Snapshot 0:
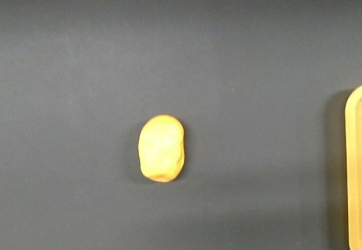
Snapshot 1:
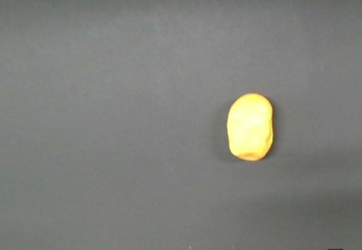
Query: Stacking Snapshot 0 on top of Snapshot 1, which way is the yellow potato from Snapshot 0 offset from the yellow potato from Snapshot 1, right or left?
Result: left
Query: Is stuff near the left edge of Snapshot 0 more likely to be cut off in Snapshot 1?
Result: no
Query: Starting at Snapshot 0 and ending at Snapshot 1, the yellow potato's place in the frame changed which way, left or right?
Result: right
